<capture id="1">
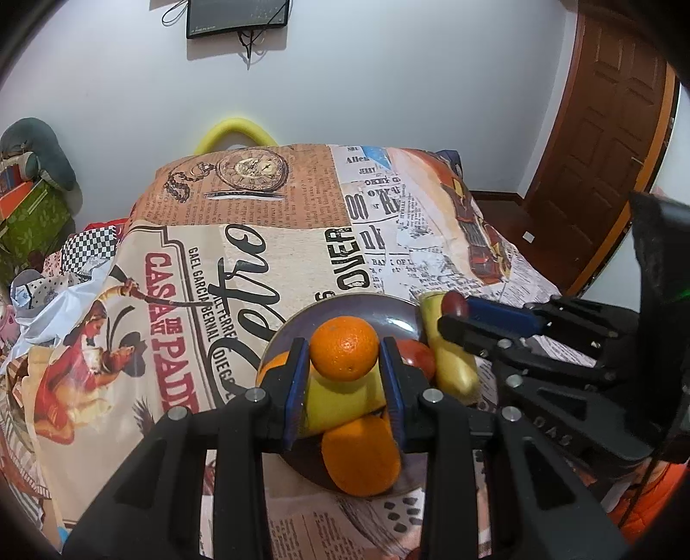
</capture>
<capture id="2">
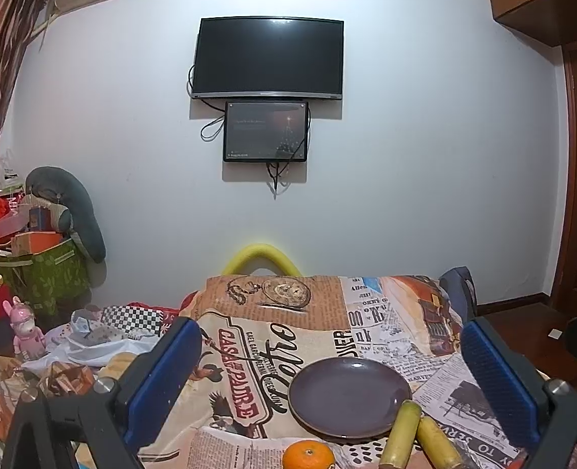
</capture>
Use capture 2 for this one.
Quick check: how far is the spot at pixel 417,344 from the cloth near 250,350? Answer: 352 millimeters
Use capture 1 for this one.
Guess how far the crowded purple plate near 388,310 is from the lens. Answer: 266 millimeters
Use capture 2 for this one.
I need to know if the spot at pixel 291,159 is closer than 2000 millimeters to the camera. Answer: yes
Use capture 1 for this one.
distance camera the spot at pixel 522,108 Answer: 1224 millimeters
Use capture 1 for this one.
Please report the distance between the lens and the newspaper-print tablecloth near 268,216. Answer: 372 millimeters
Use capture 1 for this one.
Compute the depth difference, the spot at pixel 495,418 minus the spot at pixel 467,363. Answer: -133 millimeters
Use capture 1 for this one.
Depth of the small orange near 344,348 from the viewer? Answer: 113 millimeters
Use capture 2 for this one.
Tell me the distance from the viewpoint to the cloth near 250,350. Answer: 605 millimeters
